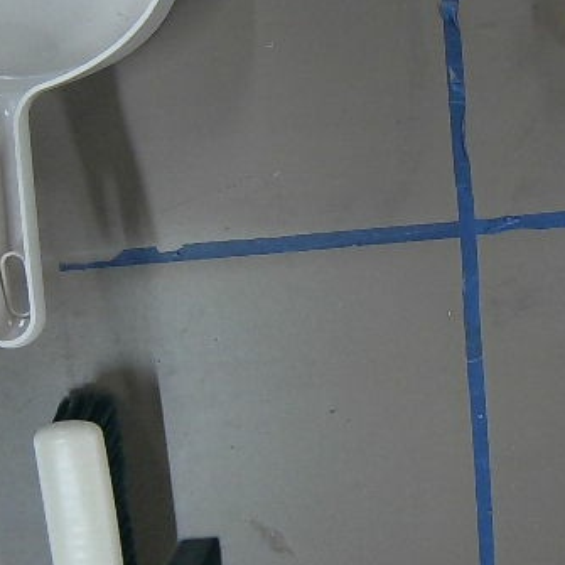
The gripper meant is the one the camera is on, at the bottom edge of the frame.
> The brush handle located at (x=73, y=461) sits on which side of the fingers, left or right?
left
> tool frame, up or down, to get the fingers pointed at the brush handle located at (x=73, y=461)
down
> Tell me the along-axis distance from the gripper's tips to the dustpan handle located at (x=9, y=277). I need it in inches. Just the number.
9.7
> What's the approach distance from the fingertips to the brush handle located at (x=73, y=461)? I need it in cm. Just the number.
27.2
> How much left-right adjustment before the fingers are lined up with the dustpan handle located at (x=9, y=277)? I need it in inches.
left 8.3
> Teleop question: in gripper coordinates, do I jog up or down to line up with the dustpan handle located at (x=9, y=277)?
up
